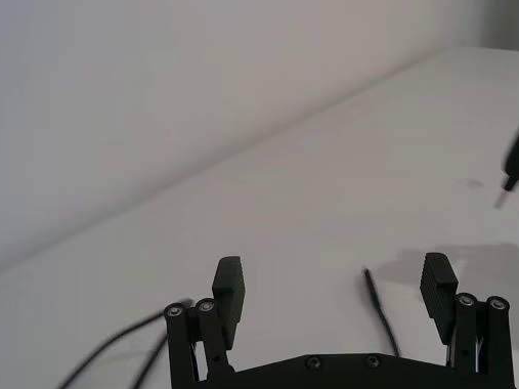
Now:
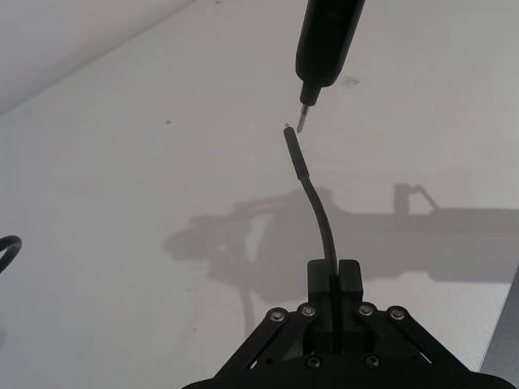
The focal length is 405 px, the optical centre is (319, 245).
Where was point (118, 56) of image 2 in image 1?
[298, 160]
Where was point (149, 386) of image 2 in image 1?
out of view
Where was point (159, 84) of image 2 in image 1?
[329, 185]
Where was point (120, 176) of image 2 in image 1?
[290, 262]
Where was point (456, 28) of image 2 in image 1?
out of view
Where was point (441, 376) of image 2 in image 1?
on the gripper
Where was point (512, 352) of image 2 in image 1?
out of view
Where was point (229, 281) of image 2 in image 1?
hidden
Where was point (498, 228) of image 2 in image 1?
out of view
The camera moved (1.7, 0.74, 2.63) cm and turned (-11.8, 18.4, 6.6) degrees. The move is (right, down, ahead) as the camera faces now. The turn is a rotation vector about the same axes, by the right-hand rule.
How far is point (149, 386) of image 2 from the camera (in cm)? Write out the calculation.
Same point in image 1: out of view, so can't triangulate
Estimated depth: about 25.8 cm
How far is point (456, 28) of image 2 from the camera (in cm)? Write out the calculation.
Same point in image 1: out of view, so can't triangulate
Estimated depth: about 51.0 cm
